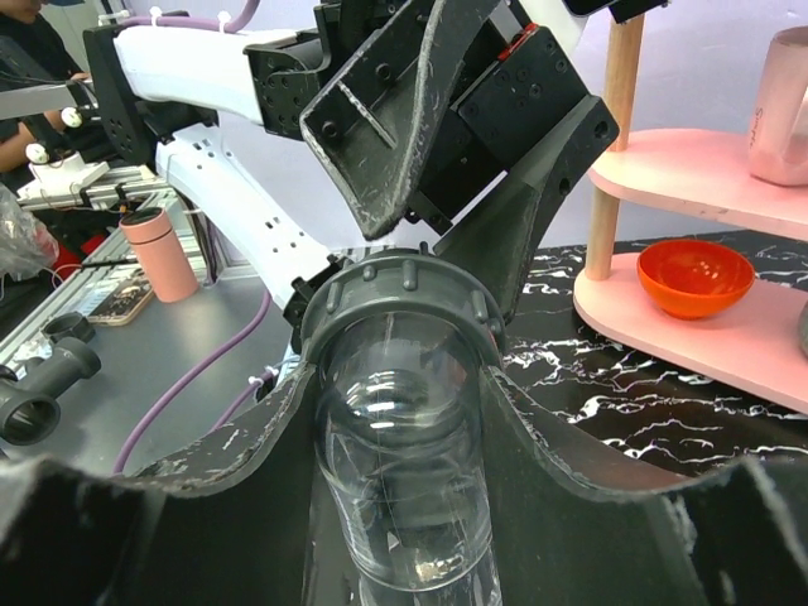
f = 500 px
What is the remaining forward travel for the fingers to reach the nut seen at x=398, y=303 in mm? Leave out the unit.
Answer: 6
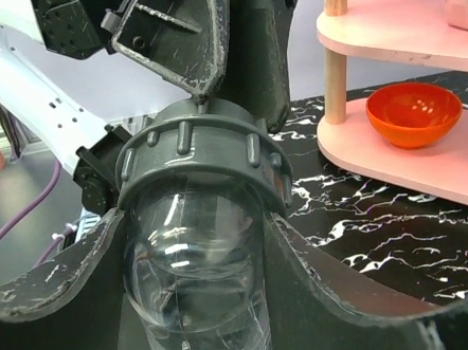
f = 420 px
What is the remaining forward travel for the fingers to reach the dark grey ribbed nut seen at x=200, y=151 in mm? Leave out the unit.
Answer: 10
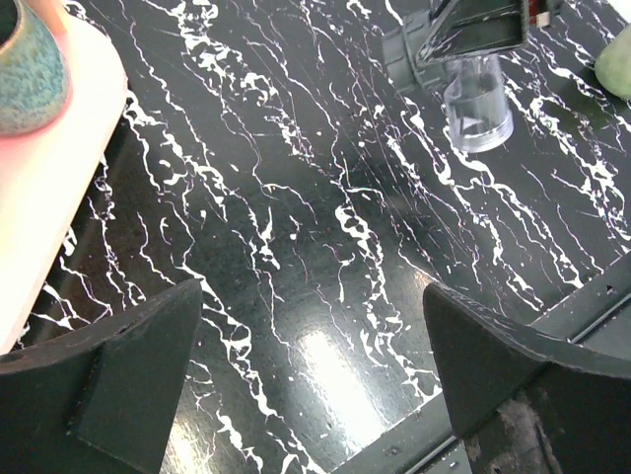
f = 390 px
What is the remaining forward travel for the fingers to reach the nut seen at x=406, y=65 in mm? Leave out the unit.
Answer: 236
